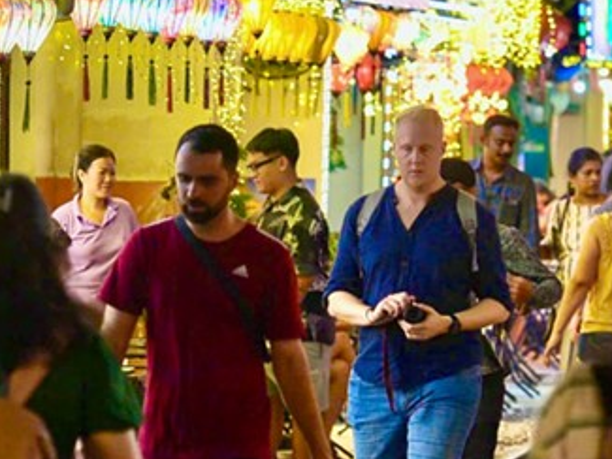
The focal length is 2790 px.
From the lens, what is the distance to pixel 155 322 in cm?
970

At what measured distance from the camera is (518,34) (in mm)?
33386

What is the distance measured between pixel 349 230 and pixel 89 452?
19.2 ft

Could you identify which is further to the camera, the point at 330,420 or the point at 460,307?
the point at 330,420

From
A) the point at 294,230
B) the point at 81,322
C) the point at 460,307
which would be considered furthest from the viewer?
the point at 294,230

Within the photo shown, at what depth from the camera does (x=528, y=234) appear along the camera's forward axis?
2027 centimetres

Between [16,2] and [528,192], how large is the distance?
4.12 m

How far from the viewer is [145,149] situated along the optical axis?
2363cm

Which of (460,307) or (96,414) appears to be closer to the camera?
(96,414)

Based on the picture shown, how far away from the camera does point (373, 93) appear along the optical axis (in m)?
30.3

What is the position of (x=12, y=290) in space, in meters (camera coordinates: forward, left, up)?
(6.32, 0.67, -0.14)

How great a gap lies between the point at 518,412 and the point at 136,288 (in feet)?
51.5

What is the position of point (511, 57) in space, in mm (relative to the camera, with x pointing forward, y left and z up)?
(33433, -2427, 2040)

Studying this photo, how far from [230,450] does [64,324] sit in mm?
3285

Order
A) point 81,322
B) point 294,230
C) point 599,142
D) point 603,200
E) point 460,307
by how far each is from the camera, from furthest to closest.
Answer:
point 599,142 → point 603,200 → point 294,230 → point 460,307 → point 81,322

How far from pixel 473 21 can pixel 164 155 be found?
31.7 ft

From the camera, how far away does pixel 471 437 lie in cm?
1449

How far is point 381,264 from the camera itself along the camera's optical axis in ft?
39.8

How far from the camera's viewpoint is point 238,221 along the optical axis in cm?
997

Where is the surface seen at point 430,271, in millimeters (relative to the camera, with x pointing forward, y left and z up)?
(12008, -531, -182)

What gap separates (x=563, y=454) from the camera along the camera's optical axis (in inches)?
228

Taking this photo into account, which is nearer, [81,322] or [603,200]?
[81,322]

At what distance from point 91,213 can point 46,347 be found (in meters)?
9.92
